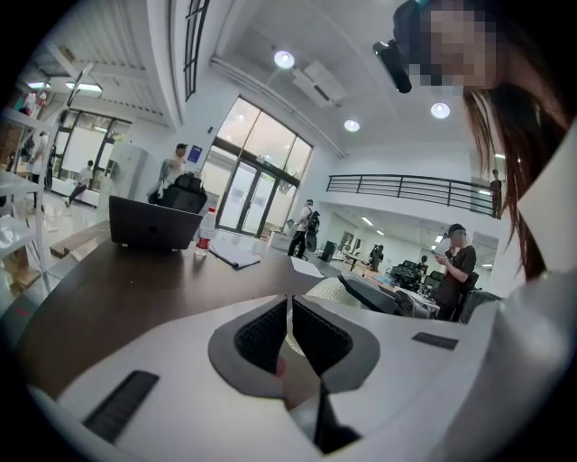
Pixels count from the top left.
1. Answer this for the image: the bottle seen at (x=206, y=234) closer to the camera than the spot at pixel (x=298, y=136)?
yes
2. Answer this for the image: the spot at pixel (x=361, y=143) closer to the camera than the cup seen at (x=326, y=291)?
no
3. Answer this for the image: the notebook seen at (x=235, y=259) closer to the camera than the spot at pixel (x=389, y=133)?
yes
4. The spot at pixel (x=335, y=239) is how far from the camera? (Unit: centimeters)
628.0
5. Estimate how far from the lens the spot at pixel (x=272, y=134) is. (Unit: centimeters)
414.6
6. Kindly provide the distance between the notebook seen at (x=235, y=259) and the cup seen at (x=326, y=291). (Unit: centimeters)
57.1
